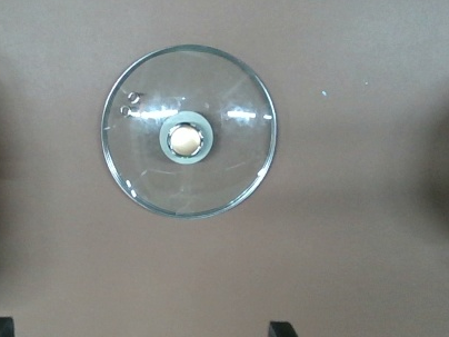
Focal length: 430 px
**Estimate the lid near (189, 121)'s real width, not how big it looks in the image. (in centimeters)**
24.0 centimeters or so.

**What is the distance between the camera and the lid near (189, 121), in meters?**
The camera is 0.558 meters from the lid near (189, 121).

